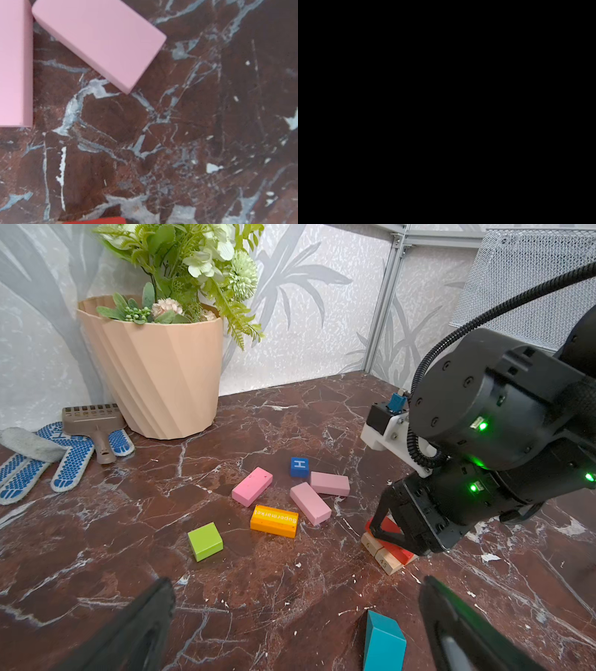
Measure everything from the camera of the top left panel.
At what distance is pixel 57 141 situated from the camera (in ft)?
0.371

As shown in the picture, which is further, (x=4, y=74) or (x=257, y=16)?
(x=257, y=16)

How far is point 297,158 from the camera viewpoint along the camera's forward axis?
0.136 meters

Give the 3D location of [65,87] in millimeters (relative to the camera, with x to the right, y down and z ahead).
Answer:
(-45, -12, 117)

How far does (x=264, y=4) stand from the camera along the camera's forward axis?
5.54 inches

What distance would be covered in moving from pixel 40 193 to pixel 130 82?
0.237 feet

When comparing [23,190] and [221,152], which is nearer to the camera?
[23,190]

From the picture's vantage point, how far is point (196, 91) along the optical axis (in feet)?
0.425

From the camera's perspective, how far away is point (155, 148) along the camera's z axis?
0.122 meters

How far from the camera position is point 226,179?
12.8 centimetres

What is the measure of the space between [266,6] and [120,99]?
90 mm

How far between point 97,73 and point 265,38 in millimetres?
91

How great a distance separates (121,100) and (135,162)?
0.032m

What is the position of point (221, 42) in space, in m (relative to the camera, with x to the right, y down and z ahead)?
(0.036, -0.034, 0.135)

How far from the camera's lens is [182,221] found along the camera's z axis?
12.1 centimetres

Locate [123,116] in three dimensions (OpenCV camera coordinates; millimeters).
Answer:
(-14, 2, 121)

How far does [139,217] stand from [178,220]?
0.069 ft

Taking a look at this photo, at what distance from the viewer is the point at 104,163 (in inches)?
4.59

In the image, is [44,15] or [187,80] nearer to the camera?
[44,15]

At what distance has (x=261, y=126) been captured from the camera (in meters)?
0.134

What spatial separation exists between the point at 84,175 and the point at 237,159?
81mm
